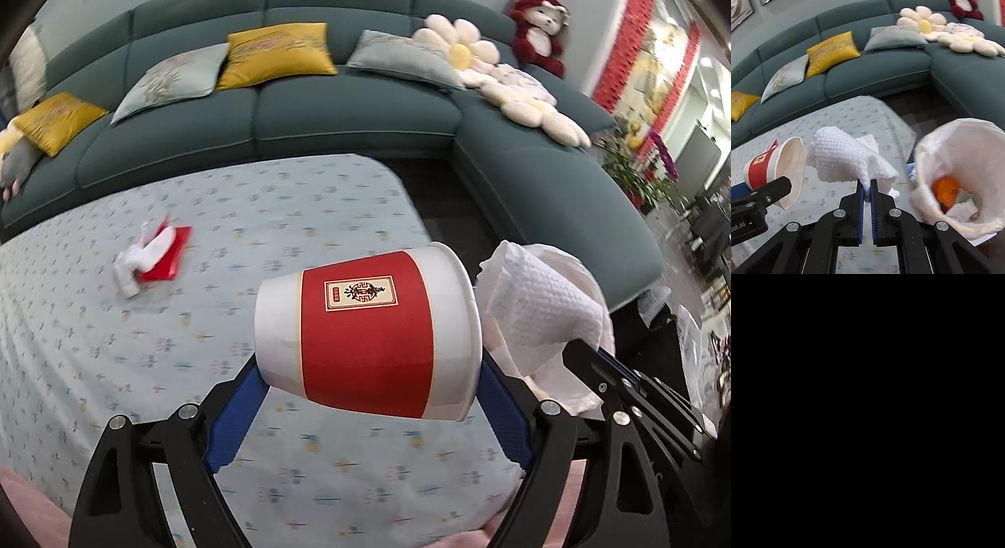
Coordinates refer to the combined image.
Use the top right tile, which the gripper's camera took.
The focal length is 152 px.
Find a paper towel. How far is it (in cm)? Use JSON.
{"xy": [841, 157], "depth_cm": 12.0}
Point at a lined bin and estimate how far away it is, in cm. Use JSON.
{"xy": [976, 140], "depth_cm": 30.9}
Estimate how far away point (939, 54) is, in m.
0.743
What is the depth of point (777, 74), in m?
0.970
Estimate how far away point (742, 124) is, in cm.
94.3
